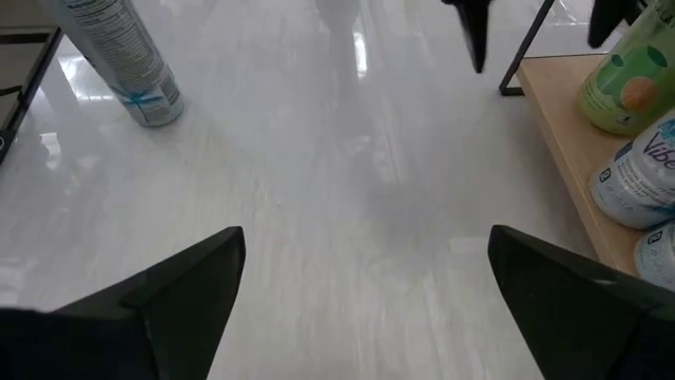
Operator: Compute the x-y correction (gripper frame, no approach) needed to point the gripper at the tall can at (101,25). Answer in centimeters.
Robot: 18.9 centimeters to the left, then 8.2 centimeters up.
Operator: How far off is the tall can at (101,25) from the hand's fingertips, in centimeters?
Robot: 27.7 centimeters.
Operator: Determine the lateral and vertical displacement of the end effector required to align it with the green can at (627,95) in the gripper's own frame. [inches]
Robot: 8.5 inches to the right, then 1.3 inches up.
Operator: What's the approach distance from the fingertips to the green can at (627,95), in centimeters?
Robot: 18.0 centimeters.
